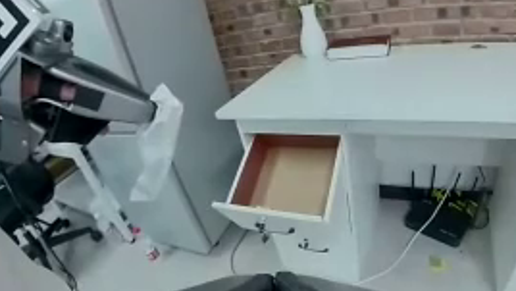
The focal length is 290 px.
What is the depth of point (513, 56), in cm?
79.6
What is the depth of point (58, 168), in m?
1.906
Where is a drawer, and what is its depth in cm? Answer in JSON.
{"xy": [282, 189], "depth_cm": 93.4}
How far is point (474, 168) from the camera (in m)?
1.124
